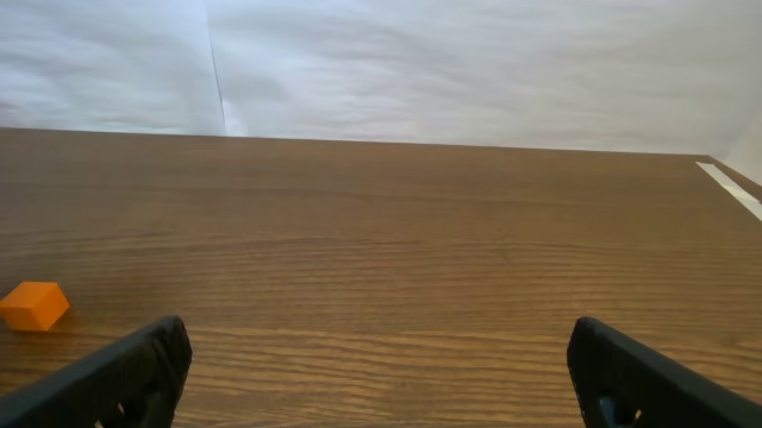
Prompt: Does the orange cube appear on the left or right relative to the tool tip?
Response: left

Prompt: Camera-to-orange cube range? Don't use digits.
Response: twenty-eight centimetres

